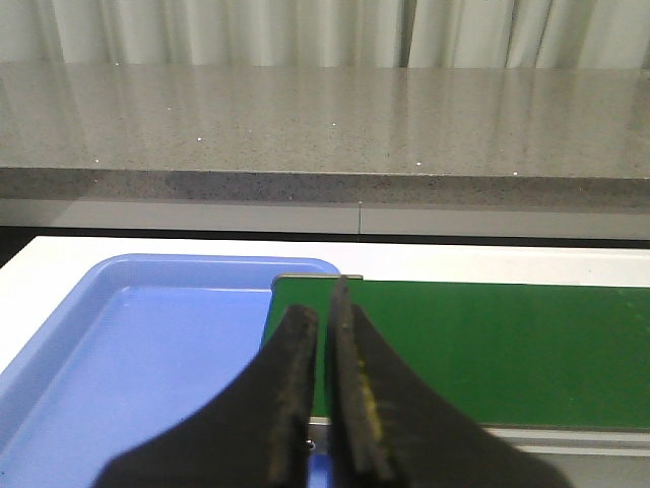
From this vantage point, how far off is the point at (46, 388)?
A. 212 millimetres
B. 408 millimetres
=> B
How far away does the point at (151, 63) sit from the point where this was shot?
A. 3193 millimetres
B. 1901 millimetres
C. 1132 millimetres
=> C
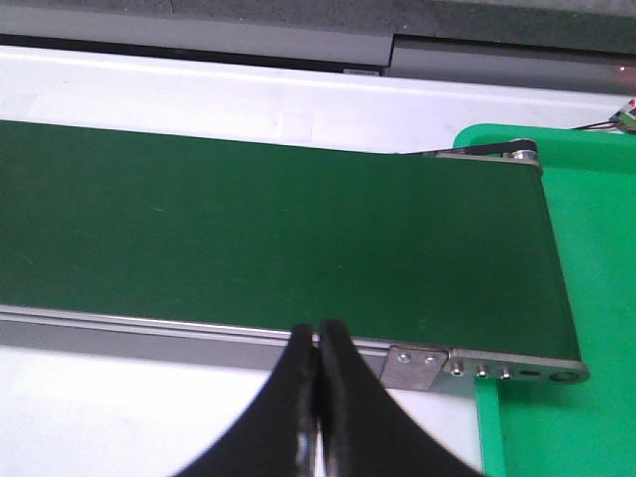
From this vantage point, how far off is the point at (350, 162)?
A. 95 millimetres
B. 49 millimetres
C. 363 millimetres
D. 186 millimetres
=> C
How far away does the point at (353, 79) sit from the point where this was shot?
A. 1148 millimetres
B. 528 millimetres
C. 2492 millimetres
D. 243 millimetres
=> B
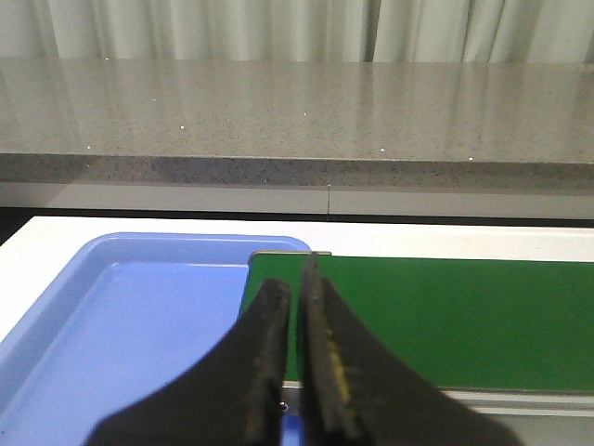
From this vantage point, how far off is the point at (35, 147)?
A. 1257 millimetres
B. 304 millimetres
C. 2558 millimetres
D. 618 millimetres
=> D
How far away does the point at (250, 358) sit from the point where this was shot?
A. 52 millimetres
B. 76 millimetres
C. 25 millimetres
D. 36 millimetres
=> B
